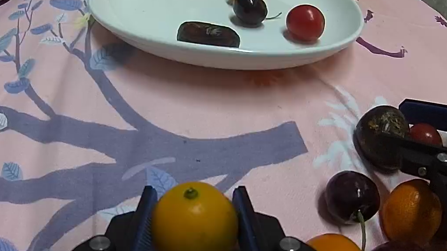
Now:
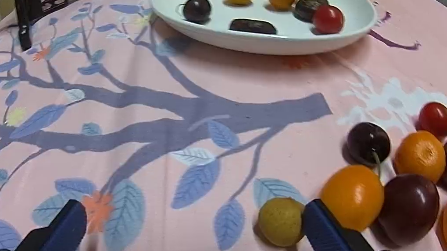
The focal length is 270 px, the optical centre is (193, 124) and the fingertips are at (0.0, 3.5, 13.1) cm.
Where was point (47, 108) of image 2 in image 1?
out of view
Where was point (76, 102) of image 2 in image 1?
out of view
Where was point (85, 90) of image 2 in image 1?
[8, 115]
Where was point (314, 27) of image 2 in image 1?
[288, 31]
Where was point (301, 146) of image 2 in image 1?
[267, 200]
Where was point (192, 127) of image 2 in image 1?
[127, 175]
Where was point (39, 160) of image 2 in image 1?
out of view
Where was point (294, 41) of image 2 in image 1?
[260, 56]
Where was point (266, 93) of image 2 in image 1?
[225, 124]
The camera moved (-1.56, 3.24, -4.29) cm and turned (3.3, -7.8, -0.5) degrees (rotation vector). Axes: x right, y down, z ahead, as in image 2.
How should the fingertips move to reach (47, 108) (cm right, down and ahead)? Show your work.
Same point in image 1: out of view, so can't triangulate
Depth ≈ 21.2 cm
Right of the camera ≈ -12.8 cm
Down from the camera ≈ -1.4 cm
From the fingertips = (right, down, depth) - fingertips = (-12.8, -1.4, 21.2) - (0.0, 3.5, 13.1) = (-12.8, -4.9, 8.1) cm
Between the fingers? no
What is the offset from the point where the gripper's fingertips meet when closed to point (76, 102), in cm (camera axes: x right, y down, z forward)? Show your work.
Same point in image 1: out of view, so can't triangulate
Depth ≈ 21.2 cm
Right of the camera ≈ -9.9 cm
Down from the camera ≈ -1.9 cm
From the fingertips = (right, down, depth) - fingertips = (-9.9, -1.9, 21.2) - (0.0, 3.5, 13.1) = (-9.9, -5.4, 8.1) cm
Between the fingers? no
